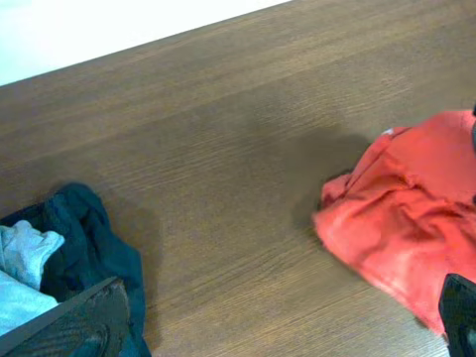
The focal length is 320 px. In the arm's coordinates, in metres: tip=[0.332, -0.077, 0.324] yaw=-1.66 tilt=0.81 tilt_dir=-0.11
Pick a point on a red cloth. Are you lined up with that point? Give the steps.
Red cloth: at (403, 227)
Spot straight below the gripper: (280, 296)
Error right in the image ≈ 0.150 m
Error up in the image ≈ 0.082 m
Image right, in the arm's axes = (cos(yaw), sin(yaw)) = (cos(-1.66), sin(-1.66)) = (-0.089, -0.996)
Image up, in the arm's axes = (-sin(yaw), cos(yaw)) = (0.996, -0.089)
Move = error right · image right + error up · image up = 0.150 · (-0.089, -0.996) + 0.082 · (0.996, -0.089) = (0.068, -0.157) m
Goal = tip + move = (0.332, -0.077) + (0.068, -0.157) = (0.400, -0.234) m
Length of the move = √(0.068² + (-0.157)²) = 0.171 m
Lined up (within 0.02 m)? 0.171 ≥ 0.02, so no
